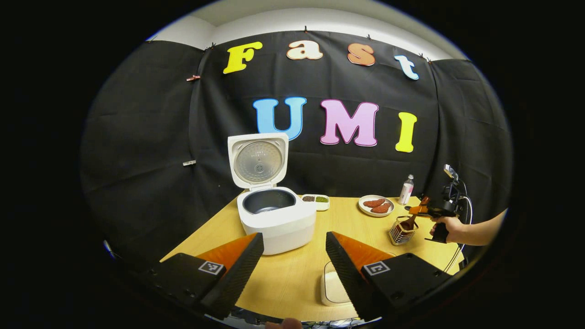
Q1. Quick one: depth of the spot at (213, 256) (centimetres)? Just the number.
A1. 8.5

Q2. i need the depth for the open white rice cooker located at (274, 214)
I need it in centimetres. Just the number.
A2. 38.8

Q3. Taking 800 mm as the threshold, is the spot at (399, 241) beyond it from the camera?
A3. no

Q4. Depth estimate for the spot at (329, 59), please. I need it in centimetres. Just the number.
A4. 65.8

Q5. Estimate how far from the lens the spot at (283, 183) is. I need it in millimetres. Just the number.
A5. 922

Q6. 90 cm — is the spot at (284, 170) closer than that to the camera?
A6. yes

